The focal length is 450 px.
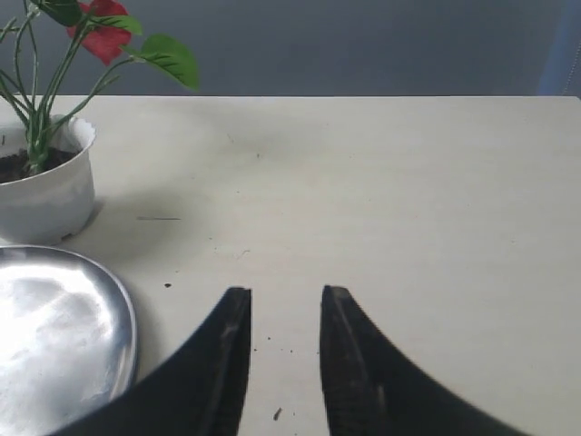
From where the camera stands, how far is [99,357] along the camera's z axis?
1.020 feet

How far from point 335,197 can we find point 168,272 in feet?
0.601

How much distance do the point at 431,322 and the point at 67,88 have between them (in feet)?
3.422

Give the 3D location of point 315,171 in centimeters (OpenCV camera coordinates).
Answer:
(3.0, -3.2, 50.6)

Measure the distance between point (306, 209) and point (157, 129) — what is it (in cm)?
26.6

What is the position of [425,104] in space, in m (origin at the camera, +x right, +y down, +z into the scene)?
(0.197, -0.138, 0.651)

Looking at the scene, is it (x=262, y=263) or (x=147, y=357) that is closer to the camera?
(x=147, y=357)

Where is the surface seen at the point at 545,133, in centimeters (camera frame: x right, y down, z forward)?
(32.4, -8.4, 57.1)

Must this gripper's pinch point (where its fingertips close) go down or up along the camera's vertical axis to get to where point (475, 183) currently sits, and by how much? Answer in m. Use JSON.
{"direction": "up", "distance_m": 0.050}

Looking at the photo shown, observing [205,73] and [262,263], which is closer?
[262,263]

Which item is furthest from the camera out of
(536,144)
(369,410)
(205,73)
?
(205,73)

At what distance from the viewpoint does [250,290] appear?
363mm

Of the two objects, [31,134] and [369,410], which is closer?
[369,410]

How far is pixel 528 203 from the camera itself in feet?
1.481

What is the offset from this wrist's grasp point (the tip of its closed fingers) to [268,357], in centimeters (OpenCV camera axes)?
(-1.4, 7.7, 19.1)

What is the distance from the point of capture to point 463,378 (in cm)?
29.8

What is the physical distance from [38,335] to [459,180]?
0.417m

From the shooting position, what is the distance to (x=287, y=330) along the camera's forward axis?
12.96 inches

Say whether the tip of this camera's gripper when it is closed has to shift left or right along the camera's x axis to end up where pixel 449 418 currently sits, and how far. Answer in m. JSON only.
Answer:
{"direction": "right", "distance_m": 0.023}

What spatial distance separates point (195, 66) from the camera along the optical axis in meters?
0.501

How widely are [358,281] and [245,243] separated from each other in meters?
0.107

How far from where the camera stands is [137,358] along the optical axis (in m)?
0.308

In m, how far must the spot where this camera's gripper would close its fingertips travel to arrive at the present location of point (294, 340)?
0.213

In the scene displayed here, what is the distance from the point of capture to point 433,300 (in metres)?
0.351

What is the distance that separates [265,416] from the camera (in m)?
0.278

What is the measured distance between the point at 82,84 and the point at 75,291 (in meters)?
0.857

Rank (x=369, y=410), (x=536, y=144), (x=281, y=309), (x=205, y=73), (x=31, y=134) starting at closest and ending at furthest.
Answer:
(x=369, y=410) → (x=281, y=309) → (x=31, y=134) → (x=536, y=144) → (x=205, y=73)
